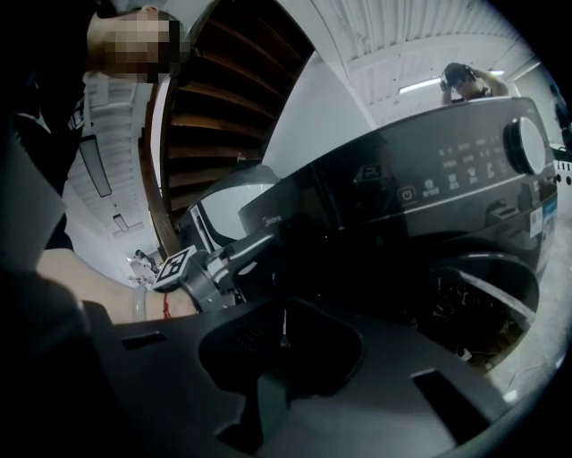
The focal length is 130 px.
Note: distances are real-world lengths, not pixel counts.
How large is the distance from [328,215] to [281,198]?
0.249ft

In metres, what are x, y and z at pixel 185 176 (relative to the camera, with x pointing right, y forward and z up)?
(-1.023, 1.105, 0.542)

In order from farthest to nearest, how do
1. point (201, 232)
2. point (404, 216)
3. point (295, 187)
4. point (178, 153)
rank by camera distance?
1. point (178, 153)
2. point (201, 232)
3. point (295, 187)
4. point (404, 216)

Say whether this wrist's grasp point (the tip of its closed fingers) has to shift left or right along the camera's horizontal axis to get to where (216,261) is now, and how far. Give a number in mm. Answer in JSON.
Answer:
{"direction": "left", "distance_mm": 89}

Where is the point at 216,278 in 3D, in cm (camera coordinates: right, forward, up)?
(-8.9, 15.3, -6.1)

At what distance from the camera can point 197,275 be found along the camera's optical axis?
0.139 meters

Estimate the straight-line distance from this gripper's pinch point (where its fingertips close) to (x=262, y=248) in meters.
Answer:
0.095

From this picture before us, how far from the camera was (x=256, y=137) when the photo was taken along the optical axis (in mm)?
1420

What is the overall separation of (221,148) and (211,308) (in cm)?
161.7

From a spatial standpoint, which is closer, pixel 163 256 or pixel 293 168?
pixel 293 168

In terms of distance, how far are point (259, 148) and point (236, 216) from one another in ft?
5.255

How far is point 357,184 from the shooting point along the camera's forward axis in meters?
0.136

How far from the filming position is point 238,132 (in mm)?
1200

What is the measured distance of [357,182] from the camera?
13.5cm

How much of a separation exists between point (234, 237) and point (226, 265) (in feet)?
1.353

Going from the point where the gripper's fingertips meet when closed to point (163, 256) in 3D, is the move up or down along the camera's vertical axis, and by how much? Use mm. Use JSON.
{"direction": "down", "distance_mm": 442}

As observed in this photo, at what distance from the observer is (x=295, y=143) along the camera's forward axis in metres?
1.503

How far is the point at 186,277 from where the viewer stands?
0.134 metres

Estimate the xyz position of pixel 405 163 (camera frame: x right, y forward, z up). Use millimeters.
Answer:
(117, 99, 67)

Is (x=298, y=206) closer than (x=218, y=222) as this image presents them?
Yes

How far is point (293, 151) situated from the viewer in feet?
5.106

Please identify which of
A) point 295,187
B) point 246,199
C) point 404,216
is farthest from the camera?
point 246,199

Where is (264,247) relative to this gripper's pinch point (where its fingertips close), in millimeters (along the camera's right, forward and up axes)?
(-27, 88, 28)

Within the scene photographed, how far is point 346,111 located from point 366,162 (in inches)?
66.95

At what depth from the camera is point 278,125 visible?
1.479 meters

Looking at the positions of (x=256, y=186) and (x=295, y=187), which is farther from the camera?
(x=256, y=186)

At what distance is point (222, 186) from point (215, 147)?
107.2cm
